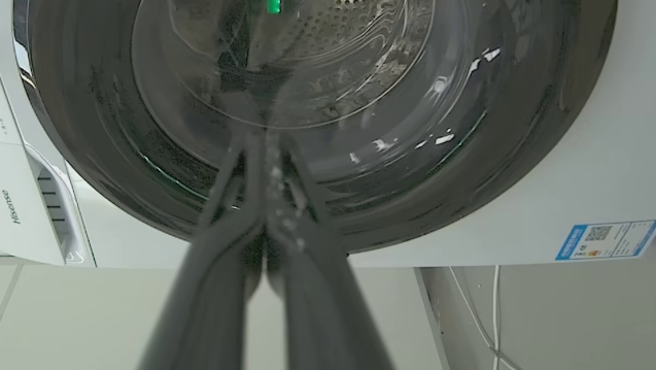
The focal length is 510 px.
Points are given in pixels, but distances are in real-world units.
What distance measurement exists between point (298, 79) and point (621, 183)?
390 mm

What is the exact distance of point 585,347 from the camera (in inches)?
36.20

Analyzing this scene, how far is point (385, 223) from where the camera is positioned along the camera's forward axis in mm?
572

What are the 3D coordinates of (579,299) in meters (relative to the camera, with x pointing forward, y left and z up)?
(0.926, -0.412, -0.185)

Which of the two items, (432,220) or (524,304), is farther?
(524,304)

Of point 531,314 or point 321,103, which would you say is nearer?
point 321,103

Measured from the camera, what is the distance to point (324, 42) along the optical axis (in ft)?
1.58

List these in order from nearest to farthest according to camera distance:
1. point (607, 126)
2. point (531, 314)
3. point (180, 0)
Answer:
point (180, 0), point (607, 126), point (531, 314)

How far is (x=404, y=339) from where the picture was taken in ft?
4.86

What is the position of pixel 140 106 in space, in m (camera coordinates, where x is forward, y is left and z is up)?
(0.459, 0.178, 0.074)

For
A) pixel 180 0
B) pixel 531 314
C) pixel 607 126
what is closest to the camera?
pixel 180 0

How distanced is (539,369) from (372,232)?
0.68 meters

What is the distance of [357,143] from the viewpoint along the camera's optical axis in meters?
0.55

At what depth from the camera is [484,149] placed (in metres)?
0.51

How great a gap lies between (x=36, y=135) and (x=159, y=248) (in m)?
0.19

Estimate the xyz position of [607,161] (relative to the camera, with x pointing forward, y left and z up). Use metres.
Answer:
(0.590, -0.300, 0.028)

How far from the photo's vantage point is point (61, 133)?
0.44 m

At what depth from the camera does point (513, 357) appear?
46.05 inches

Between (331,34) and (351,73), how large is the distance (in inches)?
1.96

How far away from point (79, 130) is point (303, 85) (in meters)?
0.22

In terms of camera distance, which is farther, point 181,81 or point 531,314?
point 531,314

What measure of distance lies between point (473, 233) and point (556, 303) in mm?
456

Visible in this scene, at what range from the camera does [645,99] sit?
542 mm
